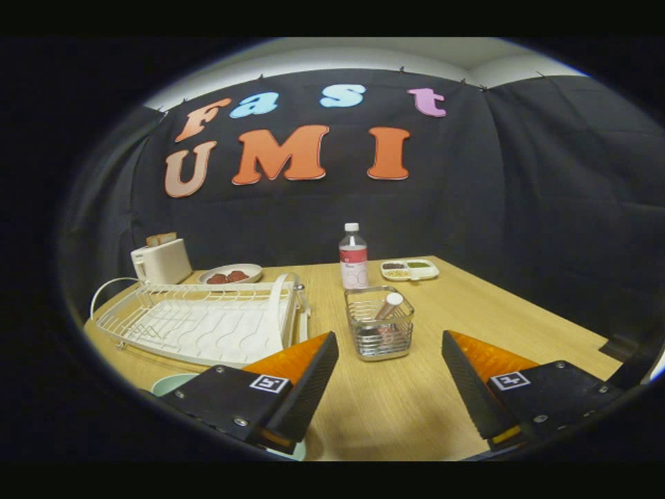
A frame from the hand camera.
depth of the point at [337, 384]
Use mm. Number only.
221
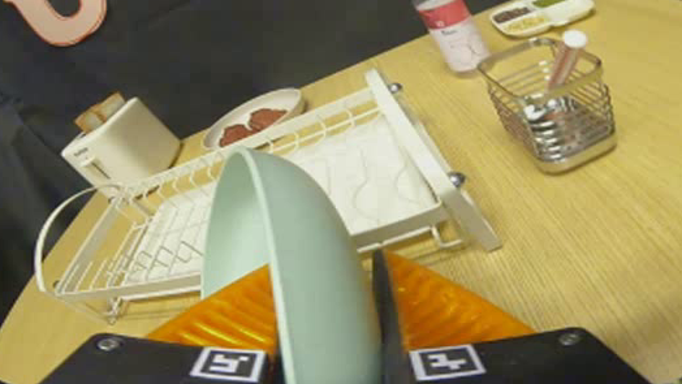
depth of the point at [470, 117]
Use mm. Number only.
445
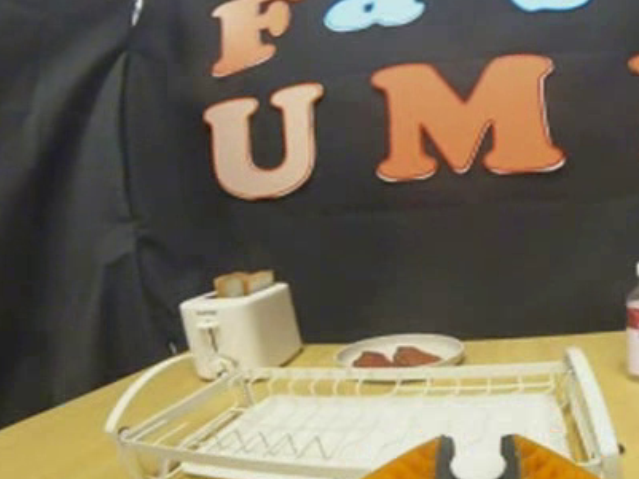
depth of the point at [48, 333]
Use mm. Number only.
1033
